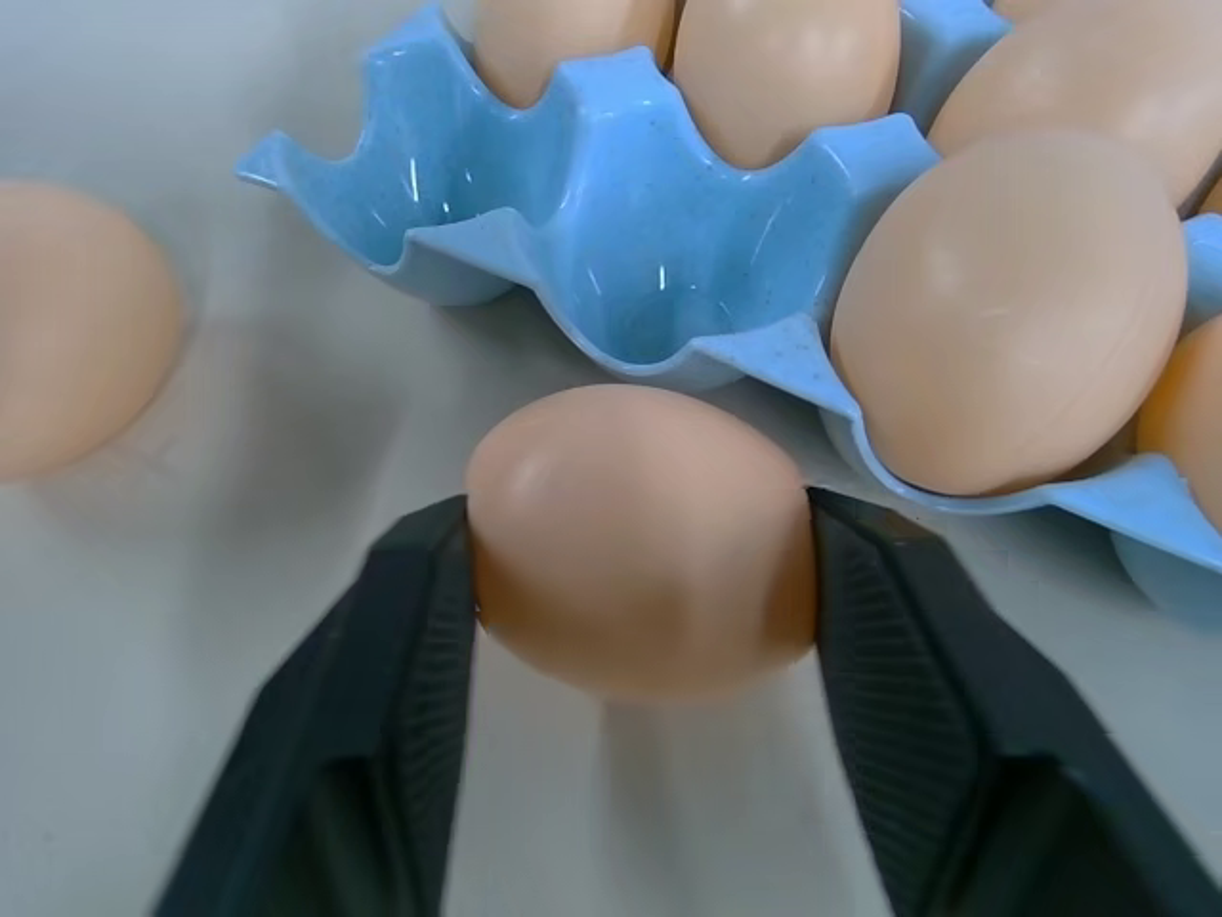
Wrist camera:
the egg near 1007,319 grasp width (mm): 45
